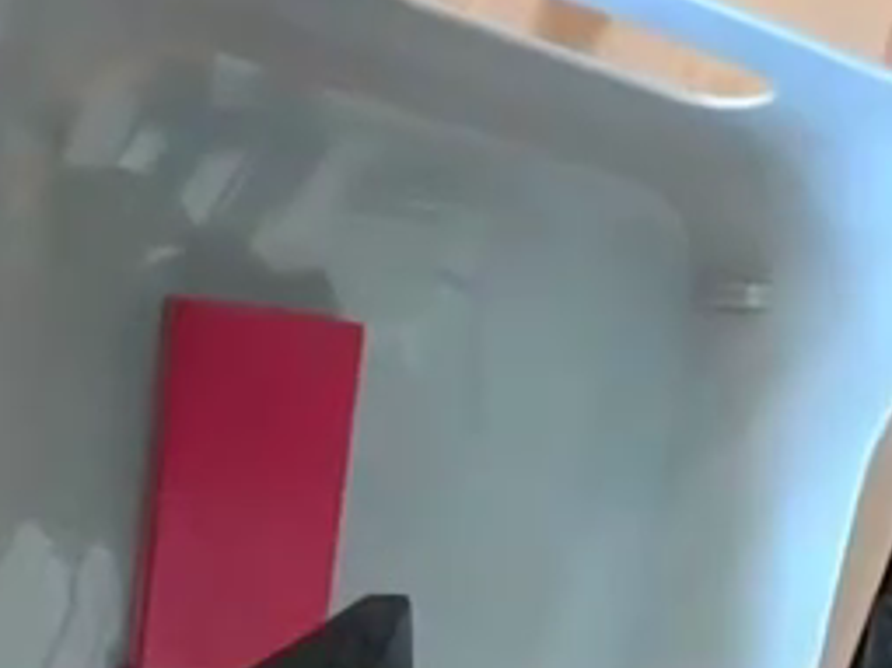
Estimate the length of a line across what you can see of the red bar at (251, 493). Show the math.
Physical size ≈ 3.0 cm
Edge pixels: (155, 485), (339, 502)
Size in the image = √((339 - 155)² + (502 - 485)²) = 185 px
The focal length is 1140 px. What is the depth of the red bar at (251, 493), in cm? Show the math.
Depth = focal length × physical size / size in the image = 1140 × 3.0 / 185 = 18.5 cm
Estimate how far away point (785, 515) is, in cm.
21.2
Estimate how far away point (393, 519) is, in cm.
21.6
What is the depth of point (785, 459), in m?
0.213
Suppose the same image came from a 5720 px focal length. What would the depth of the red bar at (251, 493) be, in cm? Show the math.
Depth = focal length × physical size / size in the image = 5720 × 3.0 / 185 = 92.8 cm
